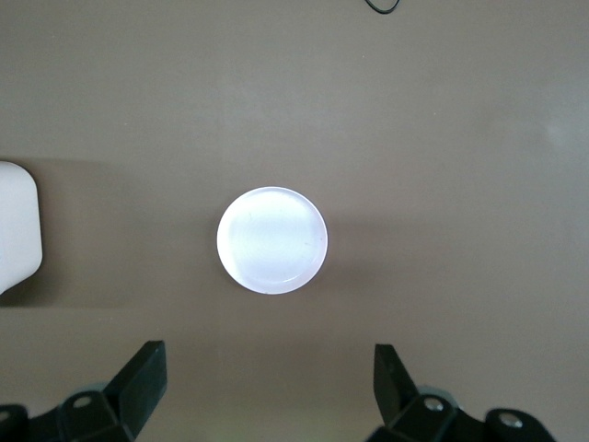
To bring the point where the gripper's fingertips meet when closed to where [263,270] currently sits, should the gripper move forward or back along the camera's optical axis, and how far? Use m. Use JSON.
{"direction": "forward", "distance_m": 0.458}

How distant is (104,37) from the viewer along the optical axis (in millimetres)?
553

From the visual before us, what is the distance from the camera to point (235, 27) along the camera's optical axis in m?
0.556

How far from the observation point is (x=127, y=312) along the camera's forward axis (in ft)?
2.074

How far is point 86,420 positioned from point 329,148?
0.538 metres

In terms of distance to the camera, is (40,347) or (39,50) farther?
(40,347)

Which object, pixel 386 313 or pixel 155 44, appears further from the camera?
pixel 386 313

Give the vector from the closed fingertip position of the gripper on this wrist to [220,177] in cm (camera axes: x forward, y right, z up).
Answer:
(43.2, -11.7, 13.6)

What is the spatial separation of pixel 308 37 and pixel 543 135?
42.8 centimetres

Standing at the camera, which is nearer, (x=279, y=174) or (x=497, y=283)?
(x=279, y=174)

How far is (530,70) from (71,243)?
0.825 meters

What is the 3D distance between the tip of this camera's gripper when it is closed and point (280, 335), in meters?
0.505

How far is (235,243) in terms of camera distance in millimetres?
611

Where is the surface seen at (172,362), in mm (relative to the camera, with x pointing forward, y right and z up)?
(651, -228, -256)

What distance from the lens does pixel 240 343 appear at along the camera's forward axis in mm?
648

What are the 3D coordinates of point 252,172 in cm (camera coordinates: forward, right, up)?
(59.6, -7.4, 8.4)

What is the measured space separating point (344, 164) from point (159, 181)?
1.020ft

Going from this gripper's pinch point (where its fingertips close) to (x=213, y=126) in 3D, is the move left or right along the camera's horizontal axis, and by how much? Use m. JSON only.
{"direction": "left", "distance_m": 0.126}

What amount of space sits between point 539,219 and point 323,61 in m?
0.466

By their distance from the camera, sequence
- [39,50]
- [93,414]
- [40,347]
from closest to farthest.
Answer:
[93,414] < [39,50] < [40,347]

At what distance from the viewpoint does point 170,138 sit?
583 millimetres

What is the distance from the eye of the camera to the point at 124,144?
0.582 meters

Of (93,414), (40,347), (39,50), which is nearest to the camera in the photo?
(93,414)

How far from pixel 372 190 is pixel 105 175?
0.448 m

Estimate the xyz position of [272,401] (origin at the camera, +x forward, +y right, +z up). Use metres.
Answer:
(0.669, -0.045, -0.337)

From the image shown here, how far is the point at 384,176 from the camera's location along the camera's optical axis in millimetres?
604

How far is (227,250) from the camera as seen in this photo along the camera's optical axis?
23.94 inches
